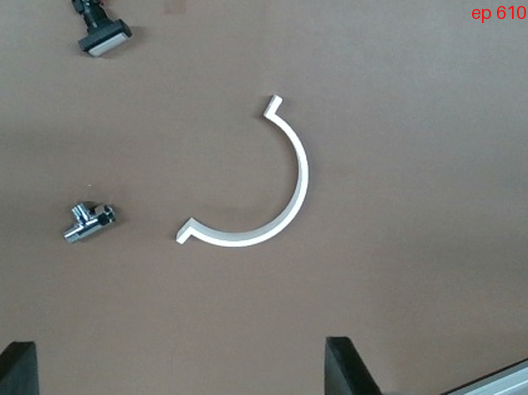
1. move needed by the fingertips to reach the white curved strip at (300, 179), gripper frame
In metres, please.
0.104 m to the right, 0.015 m up, 0.376 m forward
